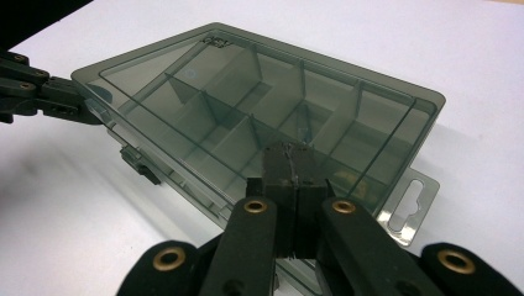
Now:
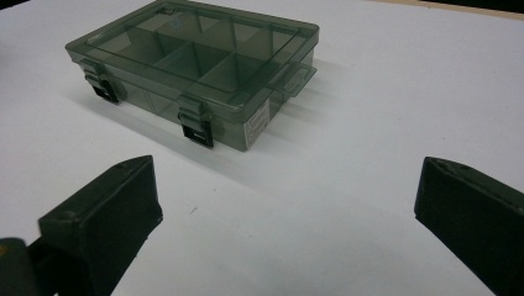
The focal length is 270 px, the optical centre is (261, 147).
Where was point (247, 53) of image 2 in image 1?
[328, 135]
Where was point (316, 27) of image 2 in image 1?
[443, 100]
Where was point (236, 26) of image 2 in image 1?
[308, 76]
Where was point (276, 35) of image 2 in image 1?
[369, 98]
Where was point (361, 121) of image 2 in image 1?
[507, 264]
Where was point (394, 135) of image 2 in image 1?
out of view
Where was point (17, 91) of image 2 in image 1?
[59, 148]
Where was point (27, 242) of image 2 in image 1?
out of view
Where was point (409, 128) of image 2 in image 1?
out of view
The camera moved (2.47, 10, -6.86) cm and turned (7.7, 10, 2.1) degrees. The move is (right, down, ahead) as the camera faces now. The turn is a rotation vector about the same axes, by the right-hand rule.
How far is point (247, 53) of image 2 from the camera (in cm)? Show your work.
In image 1: (328, 135)
Lens distortion: small
Corrected for the turn = (328, 135) rotated by (-7.7, -10, -2.1) degrees = (280, 170)
Shift in y = 170 - 53 = 117 px
Pixels from centre = 170 - 147 = 23 px
Depth = (focal length * move down - pixels from centre * move ahead) / shift = (270 * 10 - 23 * (-6.86)) / 117 = (2700 - (-157.78)) / 117 = 2857.78 / 117 = 24.4 cm
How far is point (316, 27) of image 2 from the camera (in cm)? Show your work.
In image 1: (443, 100)
Lens distortion: small
Corrected for the turn = (443, 100) rotated by (-7.7, -10, -2.1) degrees = (378, 134)
Shift in y = 134 - 27 = 107 px
Pixels from centre = 134 - 147 = -13 px
Depth = (focal length * move down - pixels from centre * move ahead) / shift = (270 * 10 - (-13) * (-6.86)) / 107 = (2700 - 89.18) / 107 = 2610.82 / 107 = 24.4 cm
